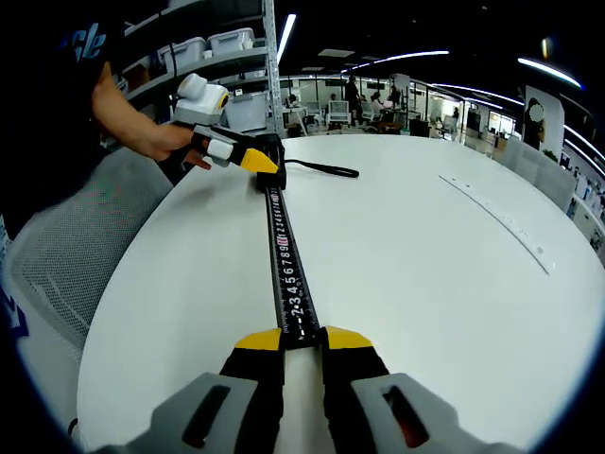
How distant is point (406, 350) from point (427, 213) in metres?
0.190

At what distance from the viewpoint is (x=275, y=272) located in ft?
0.518

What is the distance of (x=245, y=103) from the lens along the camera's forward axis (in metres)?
1.022

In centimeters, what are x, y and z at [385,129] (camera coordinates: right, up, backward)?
(180.3, 239.8, -382.5)

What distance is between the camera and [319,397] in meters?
0.087

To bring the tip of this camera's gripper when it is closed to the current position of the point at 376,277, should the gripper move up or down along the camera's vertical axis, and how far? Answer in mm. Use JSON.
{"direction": "up", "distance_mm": 26}

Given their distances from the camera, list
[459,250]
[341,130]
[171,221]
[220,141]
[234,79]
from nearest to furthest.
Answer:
[459,250] < [220,141] < [171,221] < [234,79] < [341,130]

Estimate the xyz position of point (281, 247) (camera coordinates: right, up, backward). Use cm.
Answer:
(-2.3, -1.2, -18.3)

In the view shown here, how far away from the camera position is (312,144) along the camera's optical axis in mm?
546

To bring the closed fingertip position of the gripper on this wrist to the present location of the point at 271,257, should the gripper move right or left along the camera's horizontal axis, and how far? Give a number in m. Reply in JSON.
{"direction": "left", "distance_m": 0.035}

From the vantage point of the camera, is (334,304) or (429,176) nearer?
(334,304)

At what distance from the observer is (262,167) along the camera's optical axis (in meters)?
0.239

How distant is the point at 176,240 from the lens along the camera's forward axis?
0.218m

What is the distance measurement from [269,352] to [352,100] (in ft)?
17.559

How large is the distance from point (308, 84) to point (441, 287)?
6.578 meters

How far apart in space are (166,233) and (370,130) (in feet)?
16.787

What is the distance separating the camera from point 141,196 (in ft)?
1.005

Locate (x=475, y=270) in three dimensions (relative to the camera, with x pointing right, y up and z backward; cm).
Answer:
(17.3, -3.7, -14.5)

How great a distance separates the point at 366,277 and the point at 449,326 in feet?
0.273

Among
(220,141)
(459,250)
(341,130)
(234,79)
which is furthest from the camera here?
(341,130)

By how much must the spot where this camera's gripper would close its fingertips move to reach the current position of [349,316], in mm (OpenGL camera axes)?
(27, 3, -7)

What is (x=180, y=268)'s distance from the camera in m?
0.179

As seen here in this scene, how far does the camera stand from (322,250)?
0.190 m

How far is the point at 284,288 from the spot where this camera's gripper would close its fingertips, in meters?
0.035

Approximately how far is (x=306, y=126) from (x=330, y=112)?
0.749m

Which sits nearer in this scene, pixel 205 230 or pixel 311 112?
pixel 205 230
